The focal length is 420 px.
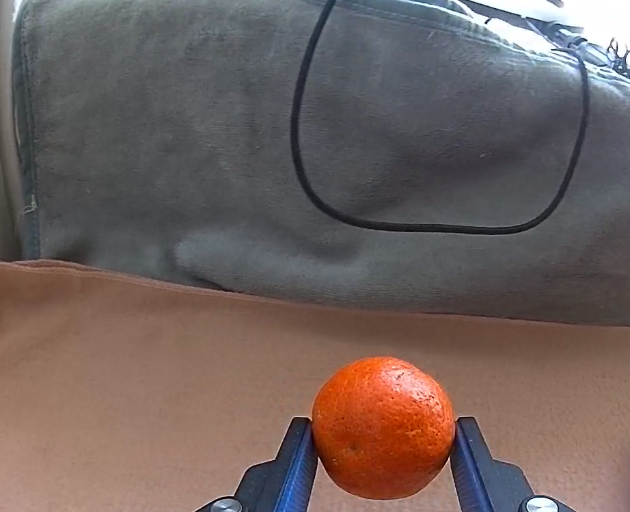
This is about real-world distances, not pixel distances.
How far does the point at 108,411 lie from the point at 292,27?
21.3 cm

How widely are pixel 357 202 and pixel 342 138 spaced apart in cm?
3.9

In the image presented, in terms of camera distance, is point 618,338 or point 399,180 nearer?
point 399,180

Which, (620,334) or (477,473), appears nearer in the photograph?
(477,473)

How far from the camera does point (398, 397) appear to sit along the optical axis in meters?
0.099

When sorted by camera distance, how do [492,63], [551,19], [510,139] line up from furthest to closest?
[551,19] > [510,139] > [492,63]

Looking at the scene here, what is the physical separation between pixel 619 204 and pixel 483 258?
0.098 meters

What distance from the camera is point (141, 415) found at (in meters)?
0.193

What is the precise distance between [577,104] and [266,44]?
17.3 cm

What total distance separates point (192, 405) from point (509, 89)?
23.4 centimetres

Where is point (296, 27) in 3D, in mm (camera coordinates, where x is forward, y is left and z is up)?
(189, 13, 115)

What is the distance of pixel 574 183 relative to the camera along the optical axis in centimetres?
21.6

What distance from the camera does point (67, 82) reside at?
0.202 metres

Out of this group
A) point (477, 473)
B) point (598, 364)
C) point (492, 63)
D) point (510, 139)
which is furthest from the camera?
point (598, 364)

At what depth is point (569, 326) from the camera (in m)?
0.277

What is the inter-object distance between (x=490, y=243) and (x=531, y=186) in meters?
0.042

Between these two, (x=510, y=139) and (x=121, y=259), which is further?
(x=121, y=259)

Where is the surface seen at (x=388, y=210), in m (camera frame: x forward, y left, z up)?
(0.232, -0.040, 0.026)

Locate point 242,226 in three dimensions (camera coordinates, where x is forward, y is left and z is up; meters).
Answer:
(0.253, 0.044, 0.018)

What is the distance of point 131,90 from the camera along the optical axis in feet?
0.684

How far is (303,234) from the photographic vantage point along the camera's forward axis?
0.805ft

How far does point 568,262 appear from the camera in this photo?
22.5 centimetres

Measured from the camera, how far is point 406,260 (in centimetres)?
24.0
